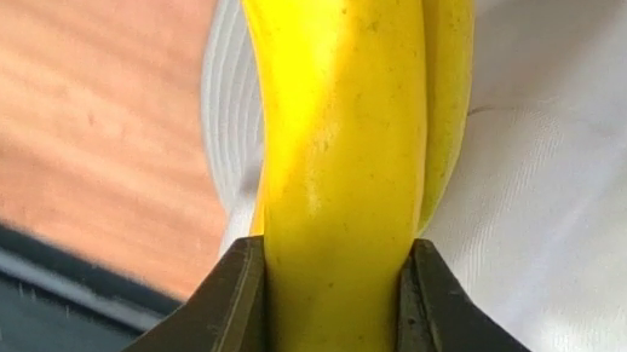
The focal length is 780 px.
1. Give me the range from the camera to the bananas near (344, 6). A rough figure will do. Use a full sentence.
In camera coordinates, the bananas near (344, 6) has a depth of 0.11 m.
2. Give me the range from the camera to pixel (482, 296). A rough figure will do. Use a full sentence.
In camera coordinates, pixel (482, 296) has a depth of 0.22 m.
3. Give me the range from the camera to pixel (410, 351). A rough figure will do. Use a full sentence.
In camera coordinates, pixel (410, 351) has a depth of 0.10 m.
